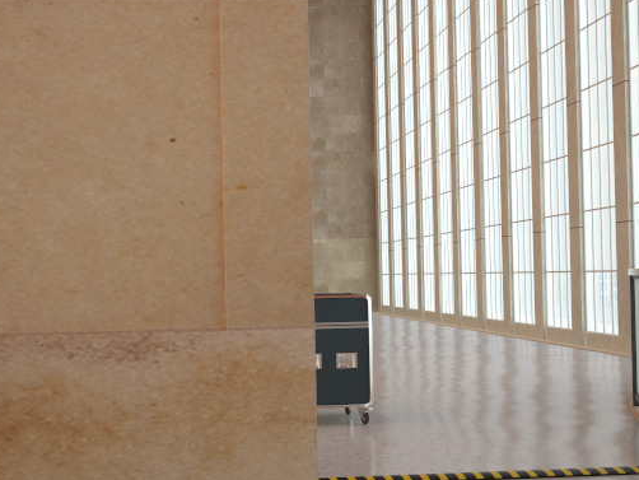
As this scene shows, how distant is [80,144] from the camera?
6890mm

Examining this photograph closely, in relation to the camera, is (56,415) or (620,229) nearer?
(56,415)

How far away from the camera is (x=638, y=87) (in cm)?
2815

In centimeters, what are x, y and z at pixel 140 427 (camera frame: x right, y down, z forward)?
(-110, 115, 685)

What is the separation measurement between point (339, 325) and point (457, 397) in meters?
3.41

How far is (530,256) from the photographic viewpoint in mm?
36411

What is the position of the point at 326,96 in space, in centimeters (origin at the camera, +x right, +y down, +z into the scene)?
(36, -786, 6185)

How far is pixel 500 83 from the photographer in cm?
3887

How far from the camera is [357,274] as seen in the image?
61750mm

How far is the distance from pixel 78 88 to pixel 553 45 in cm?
2892

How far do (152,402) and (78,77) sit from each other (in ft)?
6.75

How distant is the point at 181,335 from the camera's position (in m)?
6.91

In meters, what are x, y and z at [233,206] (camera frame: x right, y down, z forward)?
(-0.53, -0.20, 6.98)

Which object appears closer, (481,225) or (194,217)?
(194,217)

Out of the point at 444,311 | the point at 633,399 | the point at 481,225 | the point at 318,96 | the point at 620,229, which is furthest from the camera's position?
the point at 318,96

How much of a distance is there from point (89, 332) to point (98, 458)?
772 mm

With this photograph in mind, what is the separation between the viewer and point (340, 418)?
45.6 ft

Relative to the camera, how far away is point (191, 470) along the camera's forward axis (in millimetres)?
6885

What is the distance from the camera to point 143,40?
696cm

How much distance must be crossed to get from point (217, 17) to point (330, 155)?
54.8 meters

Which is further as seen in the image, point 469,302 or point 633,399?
point 469,302

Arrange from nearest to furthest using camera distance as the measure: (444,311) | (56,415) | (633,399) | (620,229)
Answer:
(56,415) → (633,399) → (620,229) → (444,311)

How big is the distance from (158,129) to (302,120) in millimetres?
897
